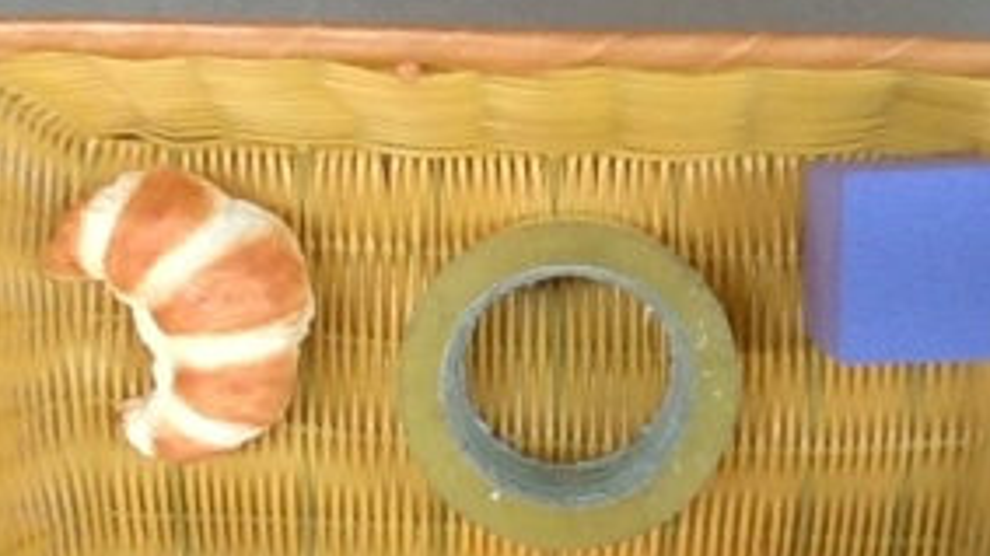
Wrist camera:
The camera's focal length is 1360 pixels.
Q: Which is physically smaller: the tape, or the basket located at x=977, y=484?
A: the tape
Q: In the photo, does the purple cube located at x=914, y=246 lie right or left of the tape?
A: right
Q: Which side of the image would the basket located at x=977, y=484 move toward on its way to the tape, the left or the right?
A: left
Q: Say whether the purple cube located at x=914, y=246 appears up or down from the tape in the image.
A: up
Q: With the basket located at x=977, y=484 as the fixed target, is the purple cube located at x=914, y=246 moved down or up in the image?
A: down
